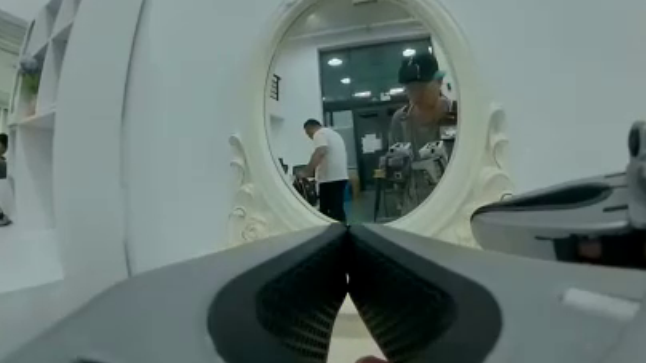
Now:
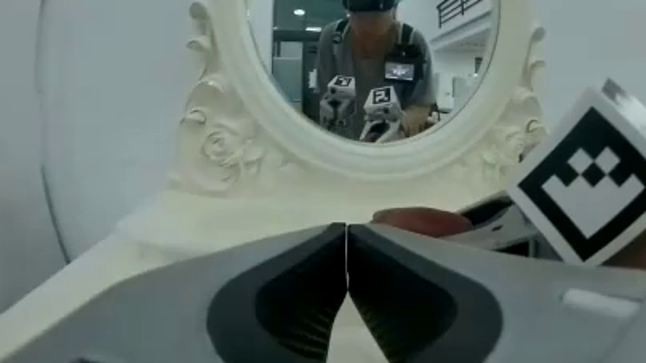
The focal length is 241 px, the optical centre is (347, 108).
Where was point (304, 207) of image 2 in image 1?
hidden
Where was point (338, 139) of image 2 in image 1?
hidden
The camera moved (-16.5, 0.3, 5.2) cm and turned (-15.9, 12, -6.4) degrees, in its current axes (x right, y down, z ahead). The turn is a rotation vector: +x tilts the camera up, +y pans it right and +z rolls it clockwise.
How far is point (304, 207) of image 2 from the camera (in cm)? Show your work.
Match in image 1: hidden, so can't triangulate
Depth by eye ~ 44.8 cm
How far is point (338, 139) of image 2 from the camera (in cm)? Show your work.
Match in image 1: hidden, so can't triangulate
Depth by eye ~ 45.3 cm
